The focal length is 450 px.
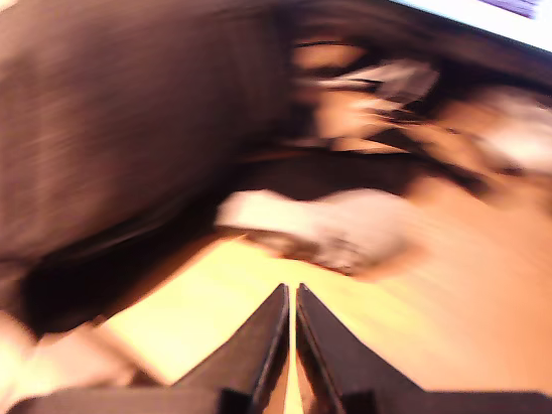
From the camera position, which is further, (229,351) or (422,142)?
(422,142)

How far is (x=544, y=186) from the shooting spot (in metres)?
0.511

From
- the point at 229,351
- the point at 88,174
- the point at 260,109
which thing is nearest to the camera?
the point at 229,351

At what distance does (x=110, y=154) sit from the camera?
13.19 inches

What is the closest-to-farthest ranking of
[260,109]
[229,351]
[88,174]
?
[229,351]
[88,174]
[260,109]

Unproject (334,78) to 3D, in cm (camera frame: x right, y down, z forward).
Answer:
(8.0, -17.6, 61.7)

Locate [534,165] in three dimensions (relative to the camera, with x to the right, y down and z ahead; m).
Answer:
(0.284, -0.046, 0.499)

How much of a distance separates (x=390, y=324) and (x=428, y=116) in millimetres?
301

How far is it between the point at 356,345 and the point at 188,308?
0.314 meters

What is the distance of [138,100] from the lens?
0.345 m

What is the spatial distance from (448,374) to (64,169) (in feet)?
1.074

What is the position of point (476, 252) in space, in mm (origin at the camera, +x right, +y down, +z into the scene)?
(198, 45, 447)

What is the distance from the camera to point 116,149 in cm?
33.7

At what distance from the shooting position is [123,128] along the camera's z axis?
339 mm

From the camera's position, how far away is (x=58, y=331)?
1.183ft

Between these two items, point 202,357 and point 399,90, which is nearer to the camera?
point 202,357

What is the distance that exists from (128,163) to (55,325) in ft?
0.453

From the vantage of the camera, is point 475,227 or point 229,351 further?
point 475,227

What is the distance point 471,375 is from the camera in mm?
363

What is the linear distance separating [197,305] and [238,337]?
307 mm

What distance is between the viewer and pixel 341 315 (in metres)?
0.393

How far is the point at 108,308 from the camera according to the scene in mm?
383

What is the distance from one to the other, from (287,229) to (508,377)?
0.705 feet
